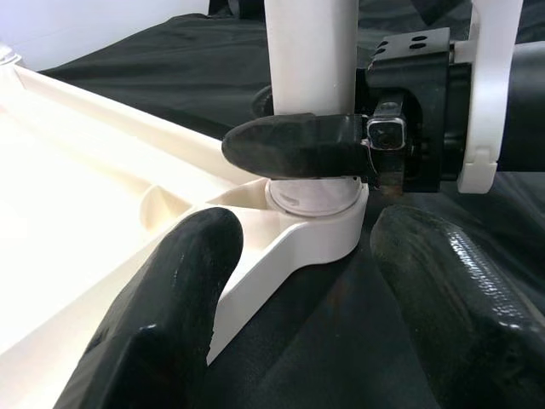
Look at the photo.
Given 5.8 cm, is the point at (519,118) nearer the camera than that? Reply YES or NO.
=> NO
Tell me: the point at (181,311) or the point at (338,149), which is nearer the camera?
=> From the camera's viewpoint, the closer of the point at (181,311) and the point at (338,149) is the point at (181,311).
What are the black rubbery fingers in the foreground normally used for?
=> They're normally used for gripping and holding objects.
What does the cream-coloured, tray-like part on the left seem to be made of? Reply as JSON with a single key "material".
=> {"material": "plastic"}
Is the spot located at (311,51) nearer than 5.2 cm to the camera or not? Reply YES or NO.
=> NO
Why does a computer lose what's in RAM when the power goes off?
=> RAM is volatile, so it needs constant power to hold its data.
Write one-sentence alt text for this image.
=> A close-up wrist-camera view of black gripper fingers near a white upright tube seated in the corner of a cream-coloured molded part, with dark fabric behind.
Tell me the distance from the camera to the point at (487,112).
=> The z-distance from the camera to the point at (487,112) is 10.5 cm.
